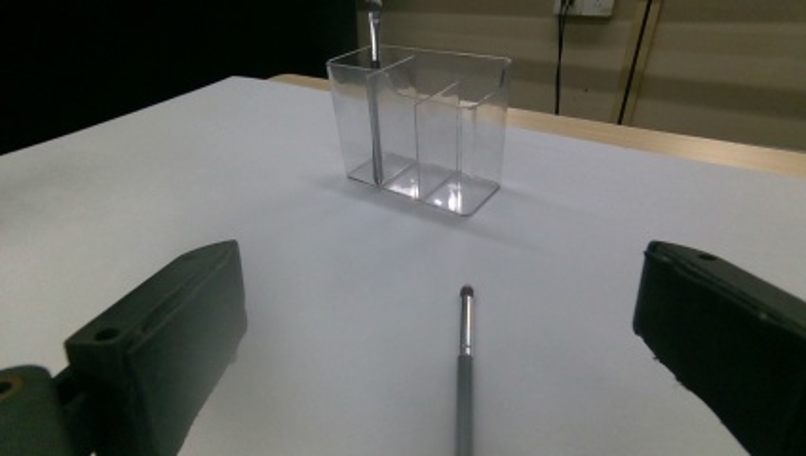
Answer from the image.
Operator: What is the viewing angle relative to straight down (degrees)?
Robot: ~54 degrees
